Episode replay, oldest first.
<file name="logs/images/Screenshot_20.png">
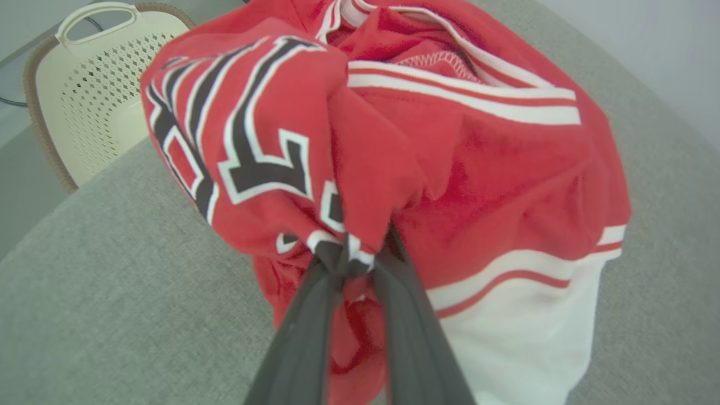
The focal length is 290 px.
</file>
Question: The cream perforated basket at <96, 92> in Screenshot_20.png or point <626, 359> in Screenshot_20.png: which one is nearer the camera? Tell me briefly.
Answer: Point <626, 359> in Screenshot_20.png, it seems.

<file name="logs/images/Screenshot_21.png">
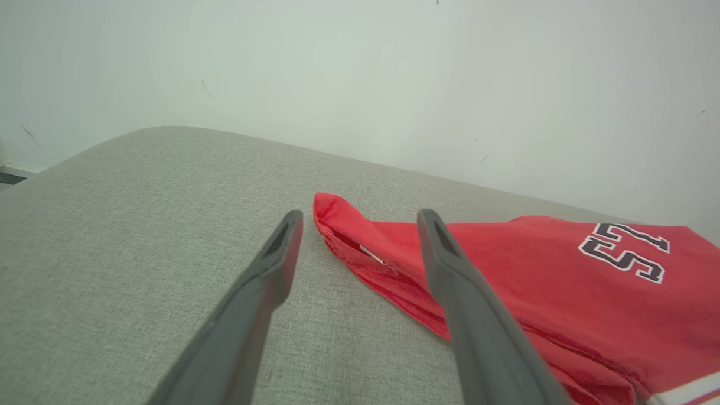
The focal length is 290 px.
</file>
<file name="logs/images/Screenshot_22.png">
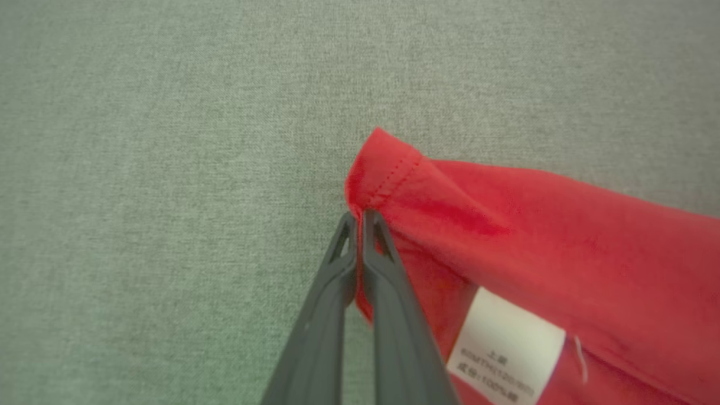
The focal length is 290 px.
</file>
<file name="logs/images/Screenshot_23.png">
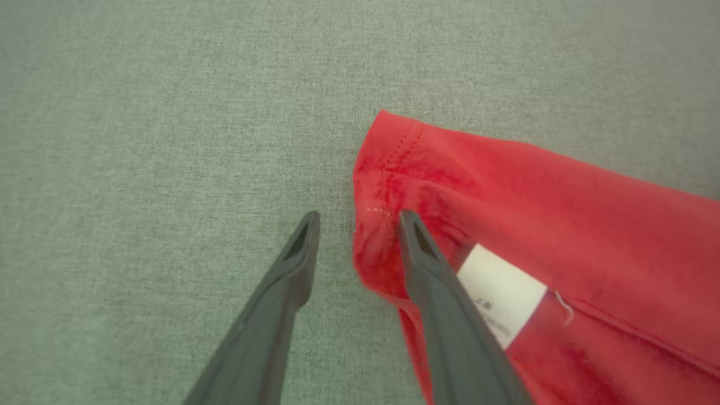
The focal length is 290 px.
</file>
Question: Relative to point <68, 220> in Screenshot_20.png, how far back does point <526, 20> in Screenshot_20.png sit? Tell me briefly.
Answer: Point <526, 20> in Screenshot_20.png sits 8.8 cm further back.

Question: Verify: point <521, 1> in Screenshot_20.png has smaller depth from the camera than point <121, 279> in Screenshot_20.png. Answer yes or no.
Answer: No

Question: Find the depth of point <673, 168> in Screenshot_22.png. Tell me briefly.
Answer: 11.6 cm.

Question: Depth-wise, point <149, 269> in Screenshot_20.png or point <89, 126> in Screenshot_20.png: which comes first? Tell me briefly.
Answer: Point <149, 269> in Screenshot_20.png is closer to the camera.

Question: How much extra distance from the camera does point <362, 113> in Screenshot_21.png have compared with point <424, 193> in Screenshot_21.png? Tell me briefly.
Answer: It's 19.5 cm farther away.

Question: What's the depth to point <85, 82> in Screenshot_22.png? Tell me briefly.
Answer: It's 13.7 cm away.

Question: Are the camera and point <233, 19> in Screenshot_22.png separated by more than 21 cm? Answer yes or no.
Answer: No

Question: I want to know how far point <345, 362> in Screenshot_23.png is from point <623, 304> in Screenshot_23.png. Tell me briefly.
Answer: 11.1 cm

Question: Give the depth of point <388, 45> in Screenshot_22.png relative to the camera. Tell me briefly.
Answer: Its depth is about 13.8 cm.

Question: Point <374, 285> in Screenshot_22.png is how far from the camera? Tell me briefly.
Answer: 7.7 cm or so.

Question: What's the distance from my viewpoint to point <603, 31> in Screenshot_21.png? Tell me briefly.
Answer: 47.7 cm or so.

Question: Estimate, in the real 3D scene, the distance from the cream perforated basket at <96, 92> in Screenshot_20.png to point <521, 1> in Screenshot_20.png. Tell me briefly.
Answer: ~59.8 cm

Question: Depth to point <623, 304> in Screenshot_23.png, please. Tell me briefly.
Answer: Looks like 10.7 cm.

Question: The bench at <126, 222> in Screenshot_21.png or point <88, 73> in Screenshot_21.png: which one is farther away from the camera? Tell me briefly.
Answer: I think point <88, 73> in Screenshot_21.png.

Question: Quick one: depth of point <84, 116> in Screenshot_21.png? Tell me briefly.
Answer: It's 59.9 cm away.

